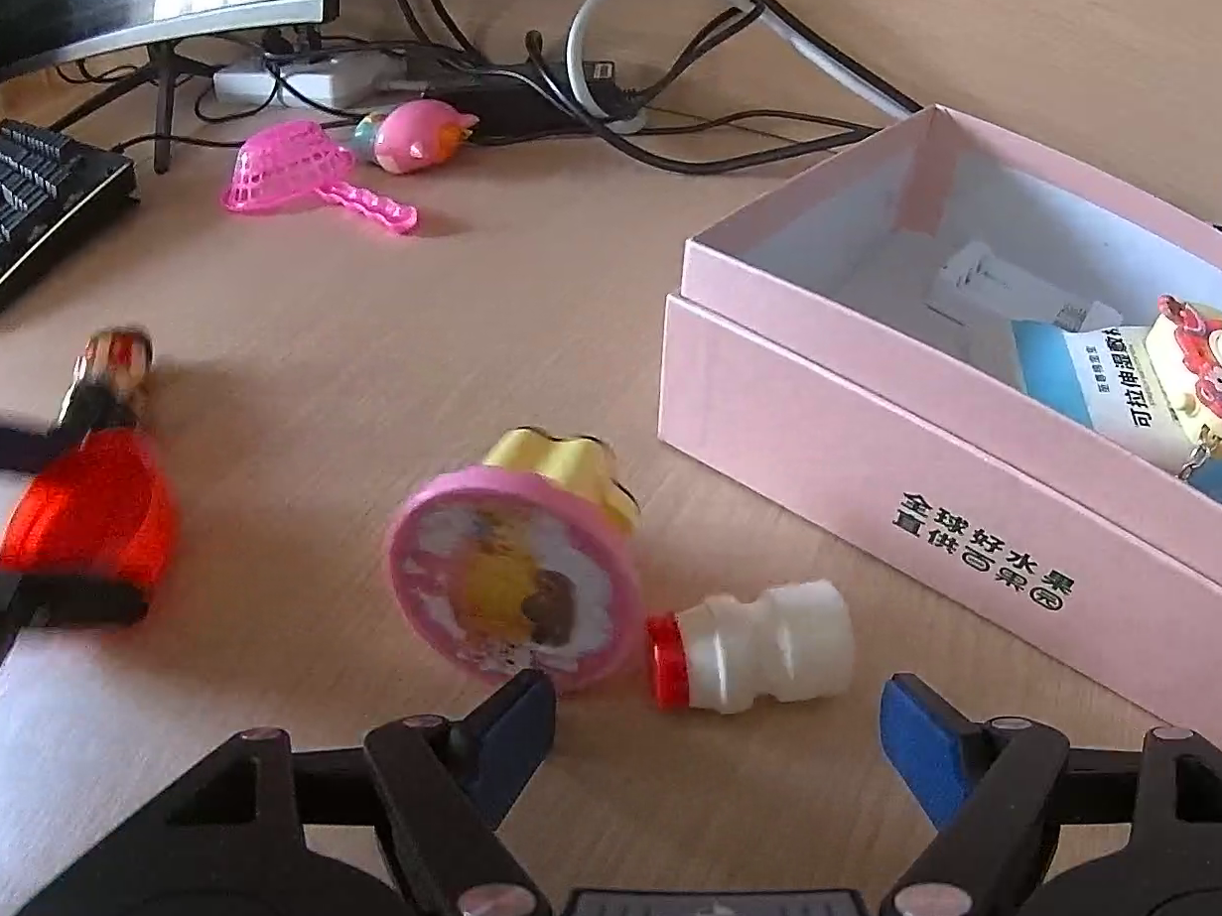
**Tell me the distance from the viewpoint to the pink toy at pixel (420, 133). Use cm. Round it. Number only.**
32

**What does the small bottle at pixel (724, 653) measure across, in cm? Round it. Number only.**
2

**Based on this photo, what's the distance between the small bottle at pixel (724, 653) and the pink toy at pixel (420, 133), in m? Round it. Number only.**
0.32

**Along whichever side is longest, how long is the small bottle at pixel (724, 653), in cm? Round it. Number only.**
5

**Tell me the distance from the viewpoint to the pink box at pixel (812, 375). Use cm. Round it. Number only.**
17

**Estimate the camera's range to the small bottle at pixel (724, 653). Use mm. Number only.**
154

